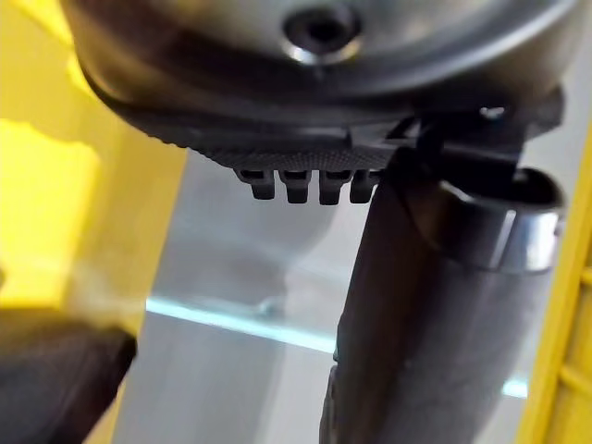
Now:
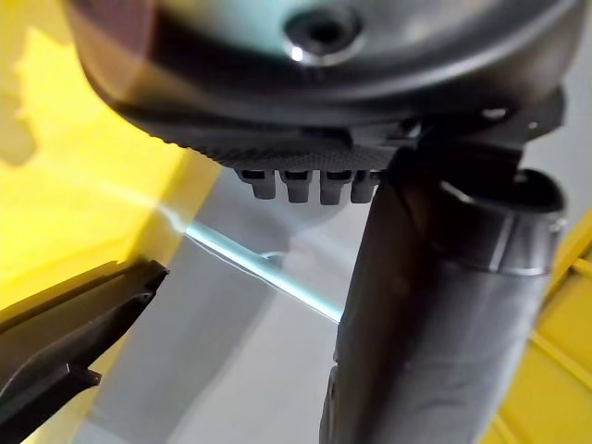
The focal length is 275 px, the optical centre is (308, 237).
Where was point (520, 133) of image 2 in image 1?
on the gripper
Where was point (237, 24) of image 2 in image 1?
moved
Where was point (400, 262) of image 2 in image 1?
on the gripper
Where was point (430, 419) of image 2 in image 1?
moved
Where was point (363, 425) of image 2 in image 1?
on the gripper
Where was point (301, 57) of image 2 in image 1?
moved
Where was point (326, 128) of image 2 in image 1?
on the gripper
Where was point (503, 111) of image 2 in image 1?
on the gripper
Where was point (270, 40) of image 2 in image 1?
moved
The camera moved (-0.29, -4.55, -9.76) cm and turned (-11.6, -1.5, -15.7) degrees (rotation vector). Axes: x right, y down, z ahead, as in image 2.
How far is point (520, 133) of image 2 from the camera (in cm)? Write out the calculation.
Same point in image 1: it moves with the camera, so can't triangulate
Depth ≈ 5.0 cm
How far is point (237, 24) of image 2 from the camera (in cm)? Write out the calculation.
Same point in image 1: it moved, so can't triangulate
Depth ≈ 3.9 cm
